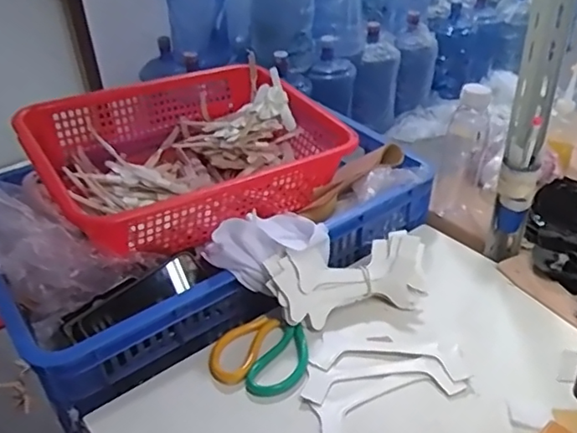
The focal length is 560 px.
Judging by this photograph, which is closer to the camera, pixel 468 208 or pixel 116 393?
pixel 116 393

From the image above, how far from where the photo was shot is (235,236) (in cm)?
64.5

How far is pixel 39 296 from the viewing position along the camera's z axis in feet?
2.17

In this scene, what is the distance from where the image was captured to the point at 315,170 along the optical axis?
0.81m

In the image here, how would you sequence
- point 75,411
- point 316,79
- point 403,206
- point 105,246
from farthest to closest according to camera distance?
point 316,79 > point 403,206 > point 105,246 > point 75,411

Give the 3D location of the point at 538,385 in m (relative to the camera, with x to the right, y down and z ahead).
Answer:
(0.255, 0.173, 0.566)

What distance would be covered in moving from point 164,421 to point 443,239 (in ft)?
1.47

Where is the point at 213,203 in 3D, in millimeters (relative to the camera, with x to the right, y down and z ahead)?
(-96, -17, 718)

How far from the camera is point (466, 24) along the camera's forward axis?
105.58 inches

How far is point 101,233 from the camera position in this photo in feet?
2.13

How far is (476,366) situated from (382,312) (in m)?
0.12

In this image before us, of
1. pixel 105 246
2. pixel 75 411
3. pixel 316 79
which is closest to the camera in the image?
pixel 75 411

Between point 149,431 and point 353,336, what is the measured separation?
0.25 m

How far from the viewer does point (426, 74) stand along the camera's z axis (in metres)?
2.55

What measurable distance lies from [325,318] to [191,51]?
70.61 inches

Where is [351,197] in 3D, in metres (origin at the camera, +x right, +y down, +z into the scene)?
(0.092, -0.028, 0.816)

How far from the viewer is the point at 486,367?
59.3cm

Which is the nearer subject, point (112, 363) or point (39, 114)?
point (112, 363)

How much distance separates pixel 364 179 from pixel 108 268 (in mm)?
376

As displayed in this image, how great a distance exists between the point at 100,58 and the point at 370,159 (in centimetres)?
177.2

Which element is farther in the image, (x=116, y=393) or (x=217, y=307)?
(x=217, y=307)

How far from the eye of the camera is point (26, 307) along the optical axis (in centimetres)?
69.9

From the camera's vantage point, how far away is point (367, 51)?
2.41 meters
